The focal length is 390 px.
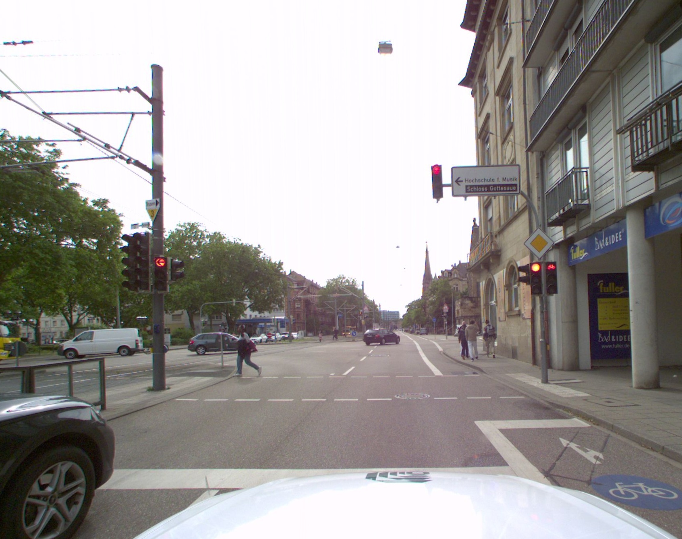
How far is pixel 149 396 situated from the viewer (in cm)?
904

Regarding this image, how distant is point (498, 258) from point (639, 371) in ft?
33.6

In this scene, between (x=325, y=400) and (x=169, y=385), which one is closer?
(x=325, y=400)

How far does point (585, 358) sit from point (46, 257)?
118 feet

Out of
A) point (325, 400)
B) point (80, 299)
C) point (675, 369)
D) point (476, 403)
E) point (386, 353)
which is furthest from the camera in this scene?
point (80, 299)

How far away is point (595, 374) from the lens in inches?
383

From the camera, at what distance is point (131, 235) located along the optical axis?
10.1 metres

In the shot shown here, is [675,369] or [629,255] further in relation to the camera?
[675,369]

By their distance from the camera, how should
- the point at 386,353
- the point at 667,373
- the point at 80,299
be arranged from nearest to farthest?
the point at 667,373 < the point at 386,353 < the point at 80,299

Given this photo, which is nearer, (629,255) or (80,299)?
(629,255)

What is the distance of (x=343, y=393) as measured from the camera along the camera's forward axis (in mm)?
8652

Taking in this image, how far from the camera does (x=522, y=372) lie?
1111 centimetres

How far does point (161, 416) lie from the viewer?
693cm

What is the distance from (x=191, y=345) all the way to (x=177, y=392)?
1800 cm

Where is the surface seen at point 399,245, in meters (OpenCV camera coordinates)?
(5.71, -2.17, 37.39)

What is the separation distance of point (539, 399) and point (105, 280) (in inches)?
1704

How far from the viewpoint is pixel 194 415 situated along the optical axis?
6932 millimetres

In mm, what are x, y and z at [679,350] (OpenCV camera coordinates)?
(10431, 2387, 10577)

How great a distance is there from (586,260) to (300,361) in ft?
41.8

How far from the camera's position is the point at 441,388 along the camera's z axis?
352 inches

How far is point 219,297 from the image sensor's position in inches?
2808

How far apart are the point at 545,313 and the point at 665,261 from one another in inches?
154

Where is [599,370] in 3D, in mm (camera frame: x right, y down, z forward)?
(7668, 2903, 10397)
